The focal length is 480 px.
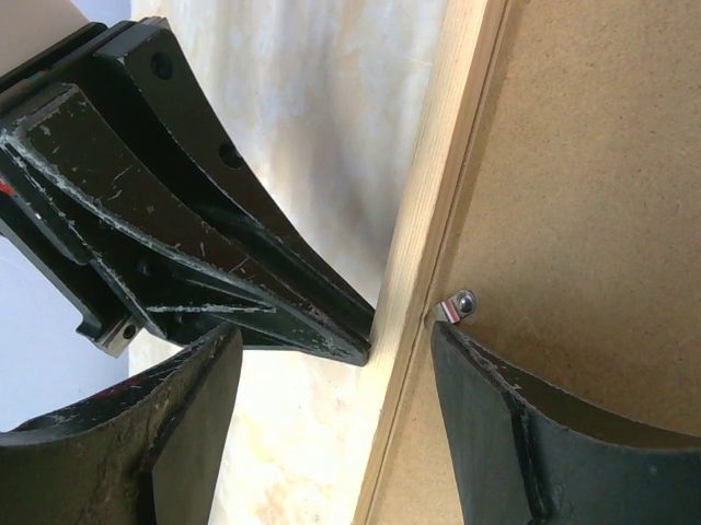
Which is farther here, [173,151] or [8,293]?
[8,293]

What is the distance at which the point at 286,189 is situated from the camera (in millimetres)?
241

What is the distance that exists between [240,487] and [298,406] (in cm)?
11.5

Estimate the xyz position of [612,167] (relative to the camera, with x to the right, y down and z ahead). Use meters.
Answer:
(0.063, -0.023, 0.112)

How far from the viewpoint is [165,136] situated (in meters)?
0.145

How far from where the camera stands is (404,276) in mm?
150

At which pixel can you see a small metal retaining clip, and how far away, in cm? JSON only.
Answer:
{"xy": [461, 303], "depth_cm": 14.5}

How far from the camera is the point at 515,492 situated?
8.1 cm

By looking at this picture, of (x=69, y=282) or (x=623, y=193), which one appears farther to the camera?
(x=69, y=282)

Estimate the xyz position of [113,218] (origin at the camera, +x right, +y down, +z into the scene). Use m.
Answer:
(-0.064, -0.012, 0.127)

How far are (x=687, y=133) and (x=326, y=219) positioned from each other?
14.1 centimetres

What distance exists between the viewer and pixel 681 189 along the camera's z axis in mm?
103

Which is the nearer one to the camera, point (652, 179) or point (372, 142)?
point (652, 179)

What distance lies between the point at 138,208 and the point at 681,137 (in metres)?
0.135

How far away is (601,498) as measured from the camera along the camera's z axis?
0.178 ft

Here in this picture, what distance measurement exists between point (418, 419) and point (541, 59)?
119mm

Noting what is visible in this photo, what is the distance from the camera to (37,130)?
0.113 meters

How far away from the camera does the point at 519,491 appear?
0.257 ft
